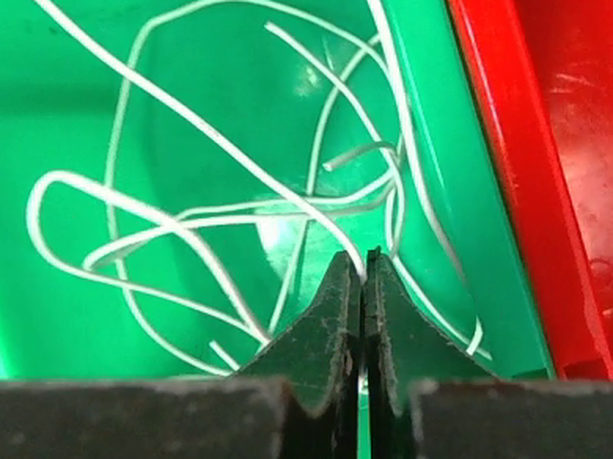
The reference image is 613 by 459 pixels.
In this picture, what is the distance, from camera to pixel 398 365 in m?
0.084

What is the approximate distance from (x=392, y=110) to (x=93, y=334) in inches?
3.96

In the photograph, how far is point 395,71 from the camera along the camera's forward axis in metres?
0.105

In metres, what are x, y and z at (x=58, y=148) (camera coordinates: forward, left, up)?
(0.171, 0.066, 0.022)

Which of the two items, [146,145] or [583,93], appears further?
[146,145]

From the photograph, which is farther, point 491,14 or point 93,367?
point 93,367

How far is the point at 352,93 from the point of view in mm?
180

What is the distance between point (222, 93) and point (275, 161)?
0.088ft

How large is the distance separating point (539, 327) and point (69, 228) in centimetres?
11.9

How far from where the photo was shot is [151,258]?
0.623 ft

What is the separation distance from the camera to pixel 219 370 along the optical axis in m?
0.196

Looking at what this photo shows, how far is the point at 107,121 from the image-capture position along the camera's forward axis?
0.189m

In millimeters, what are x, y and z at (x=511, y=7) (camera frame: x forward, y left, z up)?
(97, -34, 37)

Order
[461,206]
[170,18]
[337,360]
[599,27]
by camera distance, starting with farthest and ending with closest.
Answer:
[170,18] → [599,27] → [461,206] → [337,360]

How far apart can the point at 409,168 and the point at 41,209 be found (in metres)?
0.098

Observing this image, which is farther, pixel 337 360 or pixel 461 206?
pixel 461 206

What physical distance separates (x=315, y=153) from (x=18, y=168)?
0.079 m

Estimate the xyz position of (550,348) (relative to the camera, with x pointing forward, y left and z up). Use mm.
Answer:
(104, -43, -21)

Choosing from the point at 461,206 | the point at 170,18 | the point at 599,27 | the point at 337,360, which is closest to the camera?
the point at 337,360

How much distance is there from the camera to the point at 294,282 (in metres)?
0.197

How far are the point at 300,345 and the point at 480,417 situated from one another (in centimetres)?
5.9

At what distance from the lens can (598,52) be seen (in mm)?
160

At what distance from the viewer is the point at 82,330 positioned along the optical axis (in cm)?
16.0
